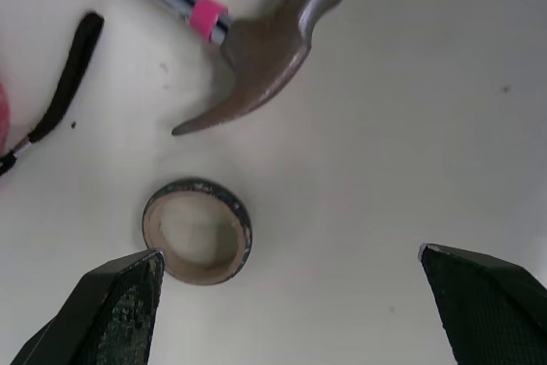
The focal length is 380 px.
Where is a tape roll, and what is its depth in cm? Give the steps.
Location: (196, 273)
Edge pixels: (165, 186), (234, 276)
Apparent size = sqrt((234 - 165)**2 + (276 - 186)**2) = 113 px
Actual size ~ 4.2 cm
Distance from the camera = focal length * actual size / apparent size = 380 * 4.2 / 113 = 14.1 cm
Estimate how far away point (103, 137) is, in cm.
14.2
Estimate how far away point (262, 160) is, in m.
0.138
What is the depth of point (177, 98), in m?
0.133
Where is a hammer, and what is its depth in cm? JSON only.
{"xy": [265, 48], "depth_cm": 11.3}
